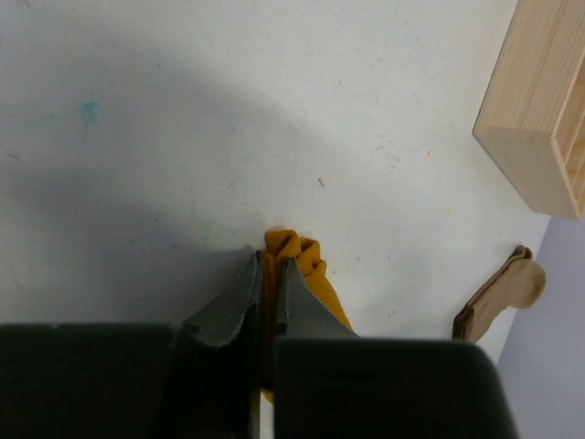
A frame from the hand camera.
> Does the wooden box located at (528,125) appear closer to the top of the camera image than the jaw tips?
yes
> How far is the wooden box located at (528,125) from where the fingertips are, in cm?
22.4 cm
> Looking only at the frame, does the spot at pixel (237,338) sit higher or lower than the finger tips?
lower
